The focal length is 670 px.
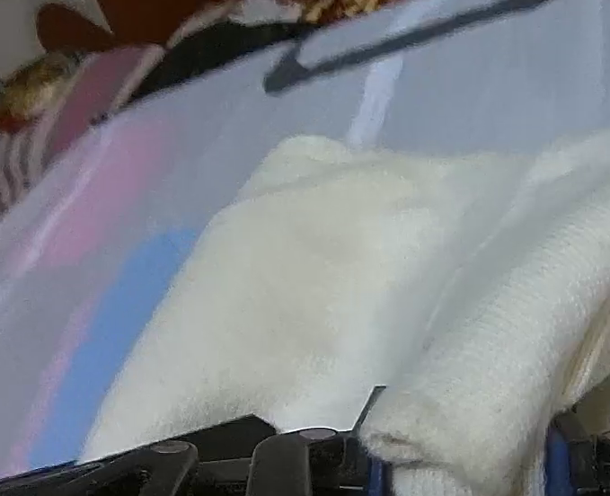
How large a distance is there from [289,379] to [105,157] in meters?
0.463

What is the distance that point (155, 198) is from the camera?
18.46 inches

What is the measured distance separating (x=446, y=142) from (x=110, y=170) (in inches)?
13.73

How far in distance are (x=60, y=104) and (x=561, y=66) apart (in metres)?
1.404

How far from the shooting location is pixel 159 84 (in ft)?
3.812

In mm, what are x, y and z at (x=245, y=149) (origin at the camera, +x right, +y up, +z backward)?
(-40, 63, -434)

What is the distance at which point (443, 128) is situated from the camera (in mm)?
314

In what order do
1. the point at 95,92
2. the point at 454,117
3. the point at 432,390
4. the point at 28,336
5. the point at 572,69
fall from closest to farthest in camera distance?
the point at 432,390, the point at 572,69, the point at 454,117, the point at 28,336, the point at 95,92

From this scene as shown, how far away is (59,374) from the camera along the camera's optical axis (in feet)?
1.287

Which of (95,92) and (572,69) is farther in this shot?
(95,92)

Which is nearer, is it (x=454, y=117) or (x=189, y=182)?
(x=454, y=117)

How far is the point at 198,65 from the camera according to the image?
1062 millimetres

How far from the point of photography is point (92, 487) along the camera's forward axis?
8.5 centimetres

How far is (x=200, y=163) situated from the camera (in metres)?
0.462

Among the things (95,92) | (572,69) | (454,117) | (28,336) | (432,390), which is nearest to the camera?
(432,390)

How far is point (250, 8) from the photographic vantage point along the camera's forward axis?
47.69 inches

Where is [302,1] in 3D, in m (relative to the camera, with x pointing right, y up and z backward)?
(-0.021, 0.478, -1.251)

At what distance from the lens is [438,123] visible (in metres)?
0.318

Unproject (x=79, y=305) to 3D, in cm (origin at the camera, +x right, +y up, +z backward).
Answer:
(-15.4, -3.7, -43.3)

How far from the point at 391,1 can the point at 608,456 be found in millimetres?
1227

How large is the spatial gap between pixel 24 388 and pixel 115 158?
235mm
